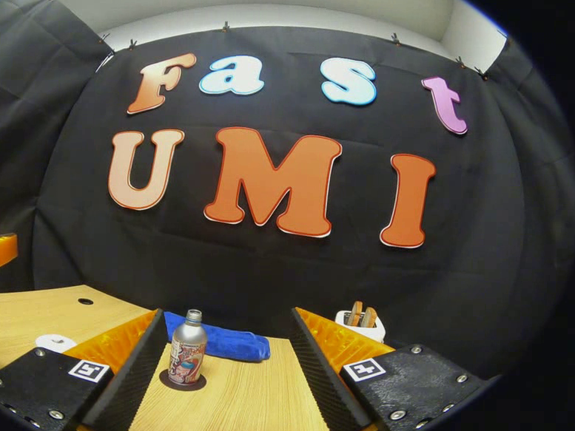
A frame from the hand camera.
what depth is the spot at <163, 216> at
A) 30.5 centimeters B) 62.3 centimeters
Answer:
B)
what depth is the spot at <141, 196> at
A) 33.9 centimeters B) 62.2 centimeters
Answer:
B)
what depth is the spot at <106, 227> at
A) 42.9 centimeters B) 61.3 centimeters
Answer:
B)
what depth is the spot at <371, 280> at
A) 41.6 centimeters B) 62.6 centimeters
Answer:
B)
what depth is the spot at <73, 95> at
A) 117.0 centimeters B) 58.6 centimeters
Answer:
B)
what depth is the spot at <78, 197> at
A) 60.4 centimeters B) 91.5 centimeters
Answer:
A)
